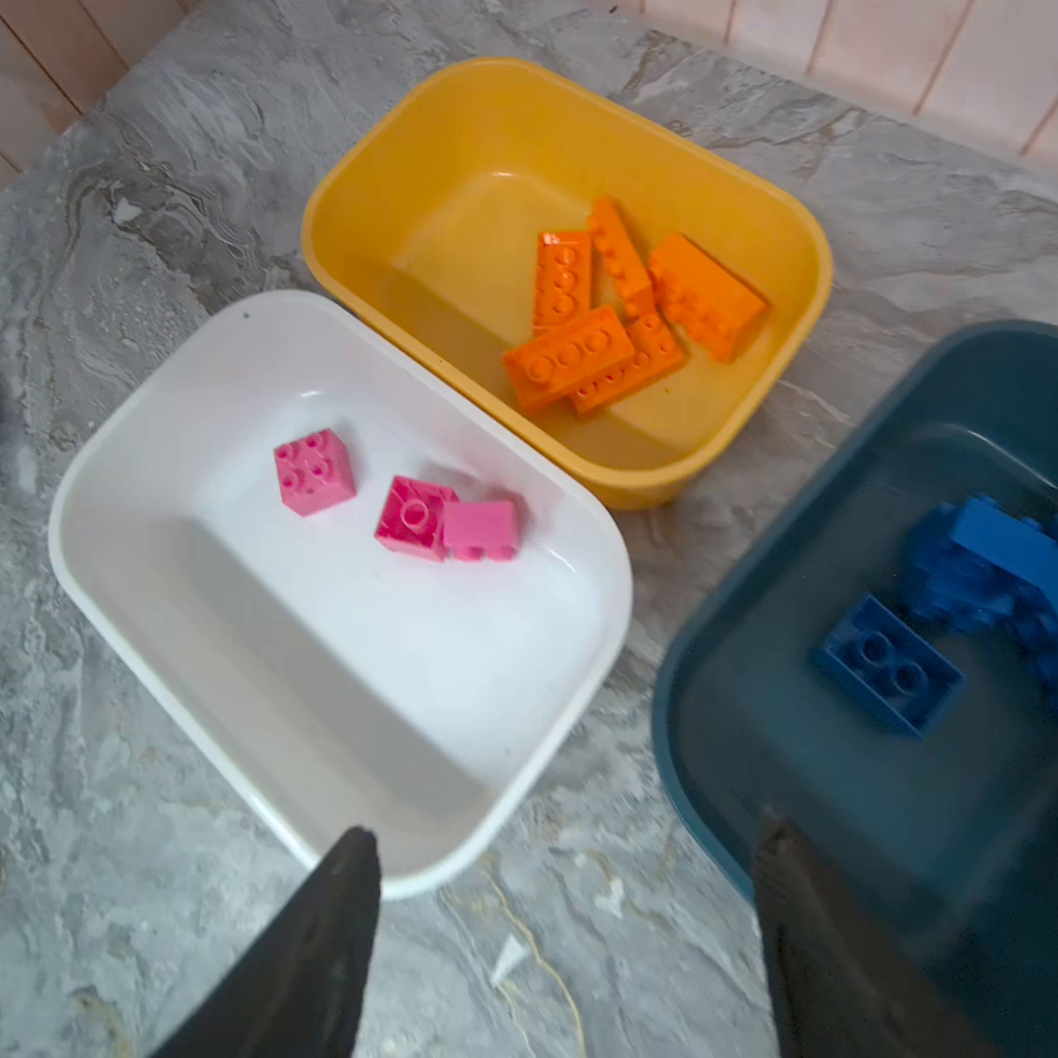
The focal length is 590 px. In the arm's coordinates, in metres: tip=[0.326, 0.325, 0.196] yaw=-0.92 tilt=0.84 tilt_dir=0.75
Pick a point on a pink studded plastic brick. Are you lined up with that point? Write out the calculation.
Pink studded plastic brick: at (313, 465)
Going straight down, the gripper lands at: (594, 795)
Gap right in the picture ≈ -0.138 m
Gap up in the picture ≈ 0.146 m
Picture right, in the arm's axes = (cos(yaw), sin(yaw)) = (cos(-0.92), sin(-0.92)) = (0.606, -0.796)
Picture up, in the arm's axes = (-sin(yaw), cos(yaw)) = (0.796, 0.606)
Move = gap right × picture right + gap up × picture up = -0.138 × (0.606, -0.796) + 0.146 × (0.796, 0.606) = (0.033, 0.198) m
Target = tip + move = (0.326, 0.325) + (0.033, 0.198) = (0.359, 0.523) m
Length of the move = √(0.033² + 0.198²) = 0.201 m
Lined up (within 0.02 m)? 0.201 ≥ 0.02, so no
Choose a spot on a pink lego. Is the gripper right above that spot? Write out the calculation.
Pink lego: at (407, 531)
Going straight down, the gripper lands at: (594, 795)
Gap right in the picture ≈ -0.089 m
Gap up in the picture ≈ 0.114 m
Picture right, in the arm's axes = (cos(yaw), sin(yaw)) = (cos(-0.92), sin(-0.92)) = (0.606, -0.796)
Picture up, in the arm's axes = (-sin(yaw), cos(yaw)) = (0.796, 0.606)
Move = gap right × picture right + gap up × picture up = -0.089 × (0.606, -0.796) + 0.114 × (0.796, 0.606) = (0.037, 0.140) m
Target = tip + move = (0.326, 0.325) + (0.037, 0.140) = (0.363, 0.465) m
Length of the move = √(0.037² + 0.140²) = 0.145 m
Lined up (within 0.02 m)? 0.145 ≥ 0.02, so no
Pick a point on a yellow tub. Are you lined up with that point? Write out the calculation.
Yellow tub: at (489, 160)
Going straight down, the gripper lands at: (594, 795)
Gap right in the picture ≈ -0.054 m
Gap up in the picture ≈ 0.339 m
Picture right, in the arm's axes = (cos(yaw), sin(yaw)) = (cos(-0.92), sin(-0.92)) = (0.606, -0.796)
Picture up, in the arm's axes = (-sin(yaw), cos(yaw)) = (0.796, 0.606)
Move = gap right × picture right + gap up × picture up = -0.054 × (0.606, -0.796) + 0.339 × (0.796, 0.606) = (0.237, 0.248) m
Target = tip + move = (0.326, 0.325) + (0.237, 0.248) = (0.563, 0.573) m
Length of the move = √(0.237² + 0.248²) = 0.343 m
Lined up (within 0.02 m)? 0.343 ≥ 0.02, so no
